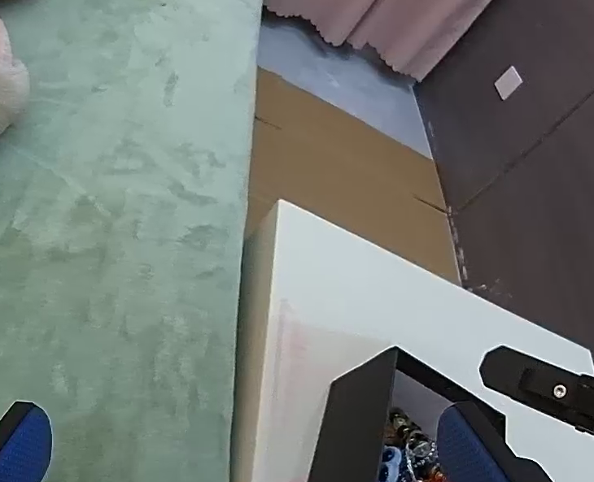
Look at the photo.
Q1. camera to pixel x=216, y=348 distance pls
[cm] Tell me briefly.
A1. About 27.6 cm from the camera.

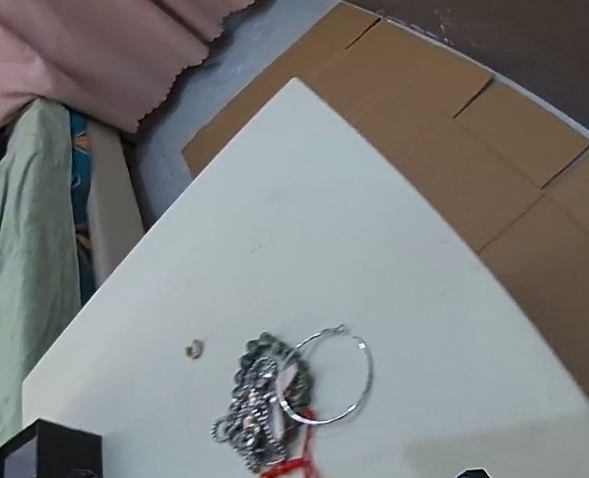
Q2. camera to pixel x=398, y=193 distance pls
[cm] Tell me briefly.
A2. About 26.3 cm from the camera.

